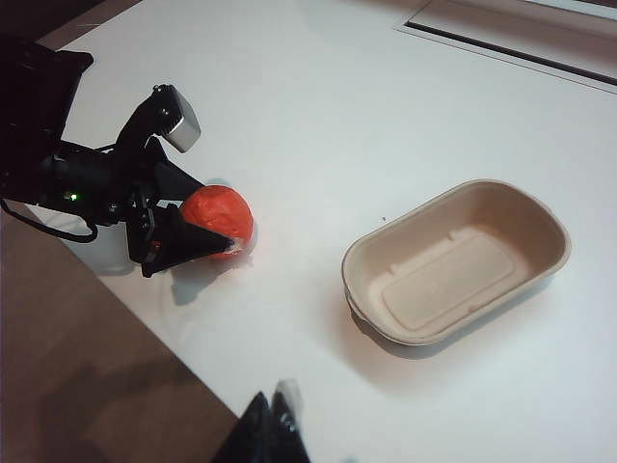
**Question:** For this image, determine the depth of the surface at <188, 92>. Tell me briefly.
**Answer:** 659 millimetres from the camera.

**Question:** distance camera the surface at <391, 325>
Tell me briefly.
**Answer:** Its depth is about 389 millimetres.

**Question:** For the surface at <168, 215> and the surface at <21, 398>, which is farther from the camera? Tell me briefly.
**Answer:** The surface at <21, 398>.

